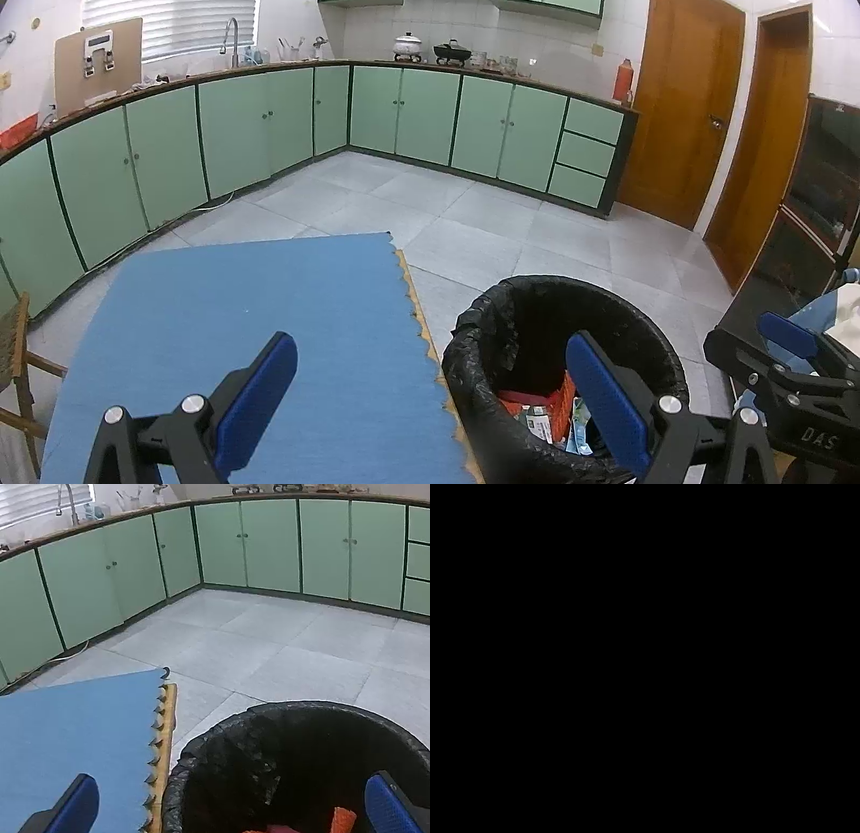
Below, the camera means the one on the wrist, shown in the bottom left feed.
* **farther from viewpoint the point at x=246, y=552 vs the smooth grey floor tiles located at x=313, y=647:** point at x=246, y=552
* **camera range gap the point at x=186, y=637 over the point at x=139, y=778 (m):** 1.63
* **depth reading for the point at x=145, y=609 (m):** 2.43
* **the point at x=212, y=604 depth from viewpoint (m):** 2.50
